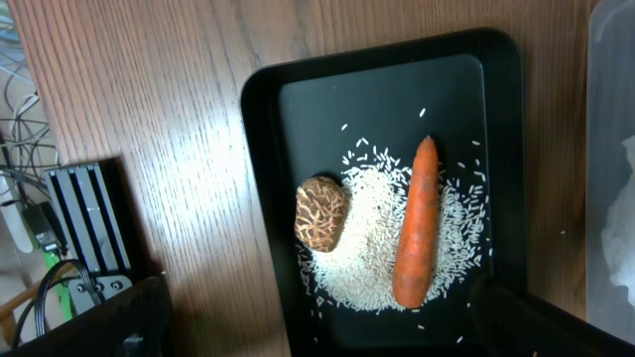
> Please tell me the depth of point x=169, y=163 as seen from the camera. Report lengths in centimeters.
29 cm
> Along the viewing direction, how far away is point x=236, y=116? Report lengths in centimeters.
27 cm
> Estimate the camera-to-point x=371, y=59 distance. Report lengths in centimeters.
23 cm
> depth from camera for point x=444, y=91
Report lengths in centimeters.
24 cm
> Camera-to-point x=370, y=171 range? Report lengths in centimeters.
26 cm
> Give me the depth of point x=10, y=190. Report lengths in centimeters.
112 cm
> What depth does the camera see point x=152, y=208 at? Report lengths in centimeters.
31 cm
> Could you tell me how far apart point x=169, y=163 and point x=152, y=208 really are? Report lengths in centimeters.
5 cm
